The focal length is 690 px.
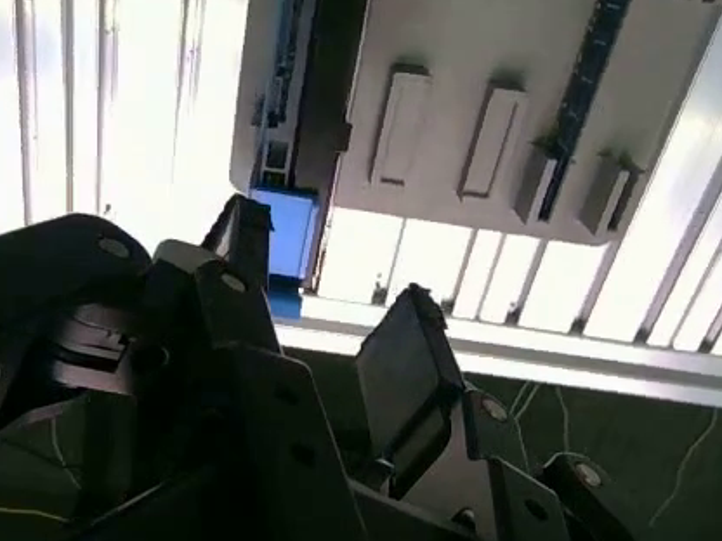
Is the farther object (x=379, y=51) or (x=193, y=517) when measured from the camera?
(x=379, y=51)

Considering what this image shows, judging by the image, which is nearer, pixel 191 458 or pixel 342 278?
pixel 191 458

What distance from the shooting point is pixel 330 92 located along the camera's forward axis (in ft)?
0.634

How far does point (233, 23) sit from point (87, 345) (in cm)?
26.6

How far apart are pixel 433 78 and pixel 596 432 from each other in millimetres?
1400

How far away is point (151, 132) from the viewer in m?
0.351

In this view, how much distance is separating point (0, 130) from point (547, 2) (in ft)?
0.899

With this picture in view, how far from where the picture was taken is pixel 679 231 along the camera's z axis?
1.304 ft

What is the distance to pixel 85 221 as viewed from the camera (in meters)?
0.104

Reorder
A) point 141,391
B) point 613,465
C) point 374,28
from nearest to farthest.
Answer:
point 141,391
point 374,28
point 613,465

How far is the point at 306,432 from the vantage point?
3.23 inches

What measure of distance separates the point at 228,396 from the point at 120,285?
2.7 cm

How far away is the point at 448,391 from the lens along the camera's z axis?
124mm

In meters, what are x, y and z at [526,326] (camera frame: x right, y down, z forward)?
(0.097, 0.034, 0.419)

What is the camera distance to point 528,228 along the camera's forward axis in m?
0.379

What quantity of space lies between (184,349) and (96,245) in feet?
0.067

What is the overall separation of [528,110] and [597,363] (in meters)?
0.170

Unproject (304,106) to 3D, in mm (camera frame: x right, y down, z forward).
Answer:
(-16, -45, 195)

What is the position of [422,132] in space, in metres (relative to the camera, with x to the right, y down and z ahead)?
(0.029, -0.067, 0.350)

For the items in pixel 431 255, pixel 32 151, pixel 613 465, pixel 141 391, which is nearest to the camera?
pixel 141 391

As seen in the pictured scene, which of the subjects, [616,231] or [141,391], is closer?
[141,391]

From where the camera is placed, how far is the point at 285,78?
19.1 centimetres

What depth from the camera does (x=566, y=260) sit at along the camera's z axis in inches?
15.78
